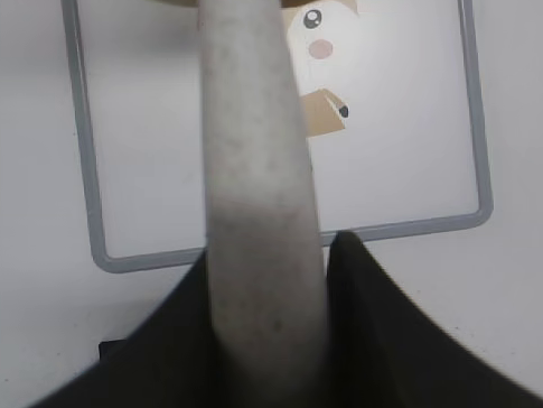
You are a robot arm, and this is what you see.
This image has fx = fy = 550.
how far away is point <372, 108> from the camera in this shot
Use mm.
304 mm.

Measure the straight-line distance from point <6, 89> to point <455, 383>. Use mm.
302 mm.

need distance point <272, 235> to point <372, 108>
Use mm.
227 mm.

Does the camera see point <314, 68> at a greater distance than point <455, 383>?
Yes.

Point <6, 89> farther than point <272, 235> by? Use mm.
213 mm.

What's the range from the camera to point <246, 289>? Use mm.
92 mm.

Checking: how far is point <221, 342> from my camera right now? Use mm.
95 mm.

